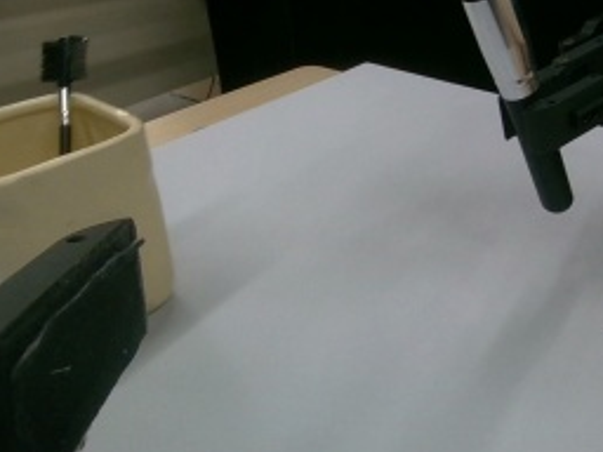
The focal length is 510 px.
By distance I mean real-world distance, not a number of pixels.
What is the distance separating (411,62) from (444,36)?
0.390 feet

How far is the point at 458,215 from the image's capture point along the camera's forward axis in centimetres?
36.5

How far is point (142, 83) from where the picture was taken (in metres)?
1.658

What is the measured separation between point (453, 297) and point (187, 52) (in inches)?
65.37

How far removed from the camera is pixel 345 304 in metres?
0.293

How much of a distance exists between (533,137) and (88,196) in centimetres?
19.7

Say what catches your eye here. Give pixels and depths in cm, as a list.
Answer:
- cup (41, 189): 21.0 cm

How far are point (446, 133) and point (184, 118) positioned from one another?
0.284 metres

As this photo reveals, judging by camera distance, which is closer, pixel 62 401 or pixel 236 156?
pixel 62 401

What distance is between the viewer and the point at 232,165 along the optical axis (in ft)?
1.426

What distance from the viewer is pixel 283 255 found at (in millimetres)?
333

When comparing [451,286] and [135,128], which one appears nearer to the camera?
[135,128]

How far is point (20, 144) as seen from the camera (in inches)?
10.63

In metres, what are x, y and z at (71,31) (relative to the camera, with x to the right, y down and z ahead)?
(-0.639, -0.543, 1.425)

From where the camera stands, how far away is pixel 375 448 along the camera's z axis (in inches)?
8.70

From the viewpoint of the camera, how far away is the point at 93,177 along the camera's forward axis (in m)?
0.225

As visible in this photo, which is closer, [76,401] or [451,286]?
[76,401]

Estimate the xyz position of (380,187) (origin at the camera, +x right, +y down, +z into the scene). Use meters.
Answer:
(0.063, -0.031, 0.401)
